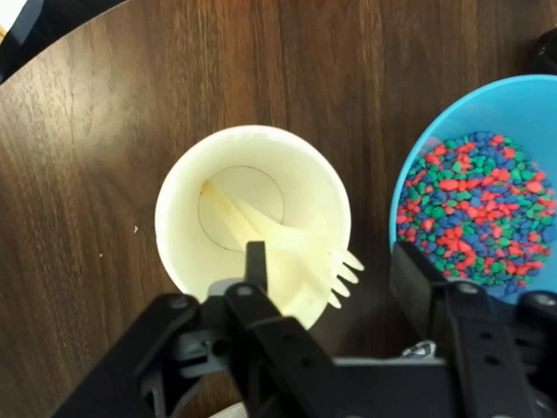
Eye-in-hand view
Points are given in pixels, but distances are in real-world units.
Euclidean pixel 109,334–pixel 527,43: 37.6 cm.
pixel 107,294 distance to camera: 29.7 cm.
larger camera distance pixel 327,350 or pixel 15,89: Pixel 327,350.
